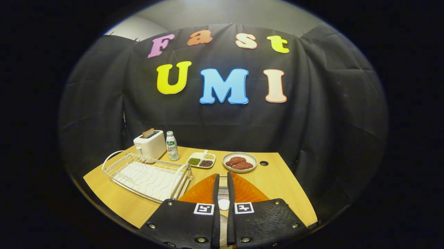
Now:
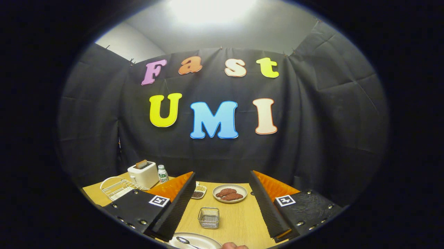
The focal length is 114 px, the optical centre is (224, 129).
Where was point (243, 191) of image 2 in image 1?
[252, 160]
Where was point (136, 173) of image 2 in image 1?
[142, 143]
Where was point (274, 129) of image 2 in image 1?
[284, 98]
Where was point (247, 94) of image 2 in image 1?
[257, 65]
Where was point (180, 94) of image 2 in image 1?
[190, 62]
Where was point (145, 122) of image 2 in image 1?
[152, 92]
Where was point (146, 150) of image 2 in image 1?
[153, 119]
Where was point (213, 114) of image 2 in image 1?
[224, 80]
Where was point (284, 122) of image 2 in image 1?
[293, 95]
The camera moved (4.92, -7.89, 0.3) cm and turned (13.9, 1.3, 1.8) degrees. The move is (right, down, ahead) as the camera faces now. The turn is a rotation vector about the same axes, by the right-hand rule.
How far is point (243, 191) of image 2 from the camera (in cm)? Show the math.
Match in image 1: (252, 160)
Lens distortion: too large to triangulate
Estimated depth ~ 57.5 cm
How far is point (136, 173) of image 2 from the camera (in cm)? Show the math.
Match in image 1: (142, 143)
Lens distortion: too large to triangulate
Estimated depth ~ 43.6 cm
